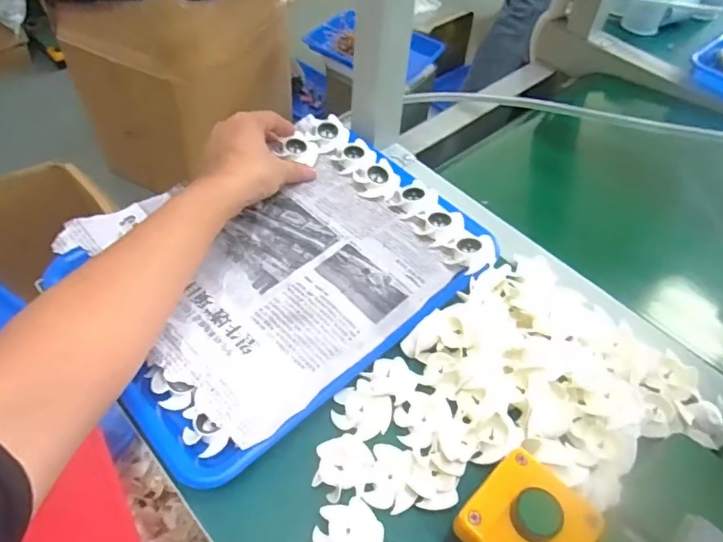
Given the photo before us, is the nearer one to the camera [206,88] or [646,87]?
[646,87]

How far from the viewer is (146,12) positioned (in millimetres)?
1191

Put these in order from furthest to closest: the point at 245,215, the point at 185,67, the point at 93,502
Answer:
the point at 185,67
the point at 93,502
the point at 245,215

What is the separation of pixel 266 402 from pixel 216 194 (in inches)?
6.28

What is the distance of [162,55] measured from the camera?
48.62 inches

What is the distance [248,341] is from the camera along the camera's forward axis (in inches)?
16.55

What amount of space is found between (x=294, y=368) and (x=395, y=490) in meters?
0.115

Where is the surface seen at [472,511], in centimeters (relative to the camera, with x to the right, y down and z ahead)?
(6.7, 14.6, 32.3)

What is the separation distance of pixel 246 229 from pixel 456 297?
0.200 m

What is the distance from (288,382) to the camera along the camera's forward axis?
15.83 inches

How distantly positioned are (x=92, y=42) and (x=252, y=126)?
3.426ft

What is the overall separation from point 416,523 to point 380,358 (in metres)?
0.120

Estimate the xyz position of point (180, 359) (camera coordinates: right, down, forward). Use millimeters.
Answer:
(-138, 68, 406)

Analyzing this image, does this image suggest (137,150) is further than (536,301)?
Yes

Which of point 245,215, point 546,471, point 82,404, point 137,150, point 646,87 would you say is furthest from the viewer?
point 137,150

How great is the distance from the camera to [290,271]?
1.525 feet

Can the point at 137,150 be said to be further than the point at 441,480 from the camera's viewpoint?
Yes

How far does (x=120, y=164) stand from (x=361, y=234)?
1228mm

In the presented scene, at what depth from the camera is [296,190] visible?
1.740 ft

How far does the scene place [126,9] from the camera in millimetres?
1202

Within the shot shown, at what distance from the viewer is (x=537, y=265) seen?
488 millimetres

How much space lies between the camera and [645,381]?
0.419 metres

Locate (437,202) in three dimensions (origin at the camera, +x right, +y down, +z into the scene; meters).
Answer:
(0.072, -0.065, 0.507)
